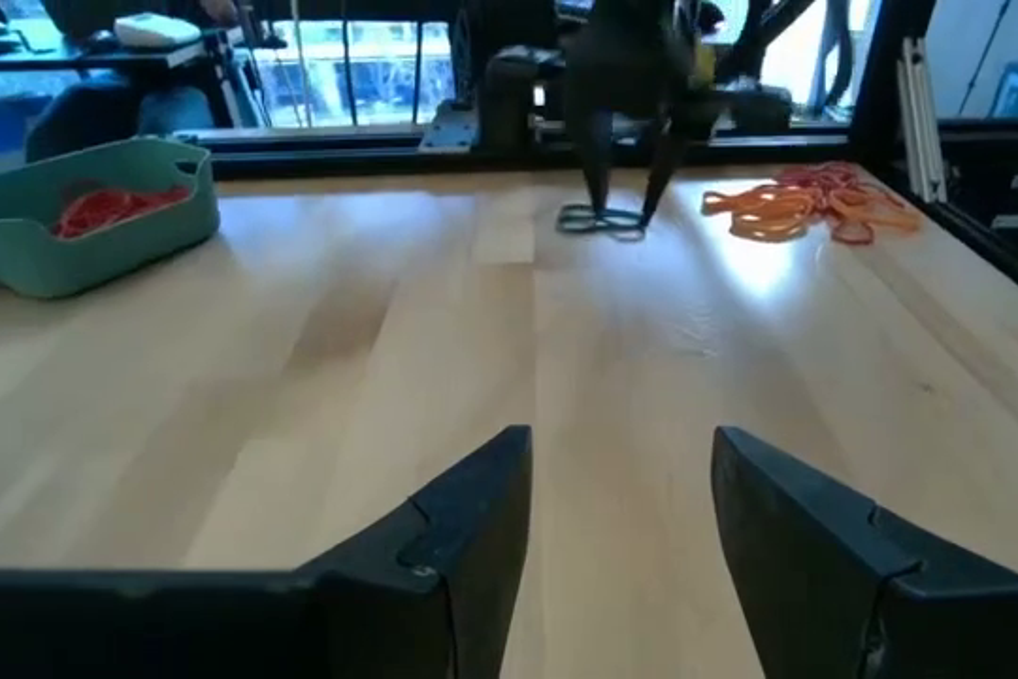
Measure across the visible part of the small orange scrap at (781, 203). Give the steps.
Actual size ≈ 16.7 cm
Edge pixels: (702, 203), (905, 203)
Apparent size = 905 − 702 = 203 px
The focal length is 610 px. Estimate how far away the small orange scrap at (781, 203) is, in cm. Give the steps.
Distance = focal length × actual size ÷ apparent size = 610 × 16.7 ÷ 203 = 50.2 cm
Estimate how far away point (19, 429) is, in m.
0.292
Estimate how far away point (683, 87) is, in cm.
31.2
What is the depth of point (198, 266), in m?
0.425
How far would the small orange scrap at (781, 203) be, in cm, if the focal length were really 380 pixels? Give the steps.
Distance = focal length × actual size ÷ apparent size = 380 × 16.7 ÷ 203 = 31.3 cm
